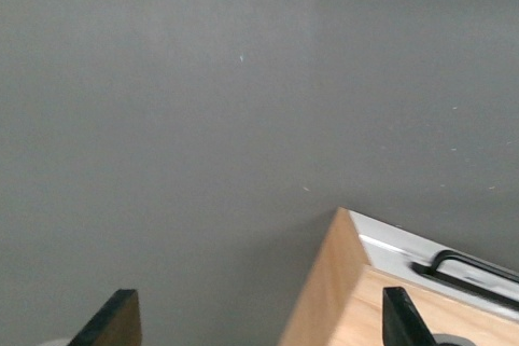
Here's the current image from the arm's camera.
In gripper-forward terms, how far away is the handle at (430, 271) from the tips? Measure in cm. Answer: 28.5 centimeters
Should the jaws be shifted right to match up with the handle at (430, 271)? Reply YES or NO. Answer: YES
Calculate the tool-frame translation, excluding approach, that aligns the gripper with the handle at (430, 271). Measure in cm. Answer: right by 16.5 centimeters; down by 8.7 centimeters
